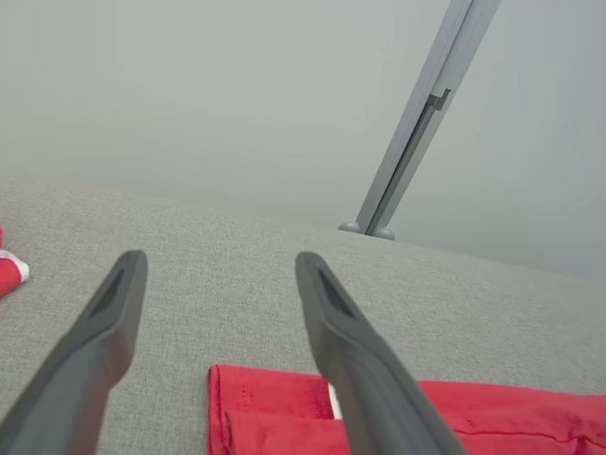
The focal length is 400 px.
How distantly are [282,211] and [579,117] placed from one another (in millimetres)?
511

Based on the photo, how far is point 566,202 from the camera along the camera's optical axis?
2.650 ft

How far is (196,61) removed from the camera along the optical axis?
60.1 centimetres

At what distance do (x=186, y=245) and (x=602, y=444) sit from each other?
11.81 inches

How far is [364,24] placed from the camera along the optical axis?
2.004ft

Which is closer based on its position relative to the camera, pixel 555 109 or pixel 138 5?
pixel 138 5

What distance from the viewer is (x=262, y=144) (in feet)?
2.228

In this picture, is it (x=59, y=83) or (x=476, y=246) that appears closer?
(x=59, y=83)

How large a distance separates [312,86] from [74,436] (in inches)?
25.28

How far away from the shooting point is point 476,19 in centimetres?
63.1

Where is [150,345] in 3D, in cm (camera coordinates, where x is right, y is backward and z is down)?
(-9.1, -22.5, 7.2)

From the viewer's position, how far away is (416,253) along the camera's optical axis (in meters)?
0.452

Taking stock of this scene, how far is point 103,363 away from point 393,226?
76.1 cm

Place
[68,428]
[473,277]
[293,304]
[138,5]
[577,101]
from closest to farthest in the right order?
1. [68,428]
2. [293,304]
3. [473,277]
4. [138,5]
5. [577,101]

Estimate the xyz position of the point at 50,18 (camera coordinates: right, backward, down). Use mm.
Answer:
(-376, -540, -317)

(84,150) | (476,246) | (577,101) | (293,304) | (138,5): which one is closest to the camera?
(293,304)

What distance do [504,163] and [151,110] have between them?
612mm

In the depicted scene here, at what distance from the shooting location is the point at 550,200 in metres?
0.803

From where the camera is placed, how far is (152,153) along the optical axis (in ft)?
2.174

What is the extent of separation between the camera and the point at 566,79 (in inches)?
27.22

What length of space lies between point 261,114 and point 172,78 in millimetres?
153

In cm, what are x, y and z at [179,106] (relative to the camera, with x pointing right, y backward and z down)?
(-20.1, -63.0, -19.8)

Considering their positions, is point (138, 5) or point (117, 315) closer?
point (117, 315)
